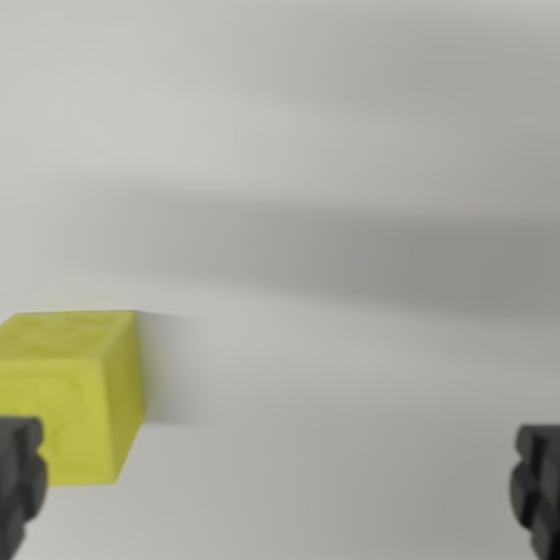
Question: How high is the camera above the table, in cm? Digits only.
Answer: 25.1

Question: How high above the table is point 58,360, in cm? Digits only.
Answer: 4.9

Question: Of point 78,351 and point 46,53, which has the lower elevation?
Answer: point 46,53

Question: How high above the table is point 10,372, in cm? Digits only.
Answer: 5.1

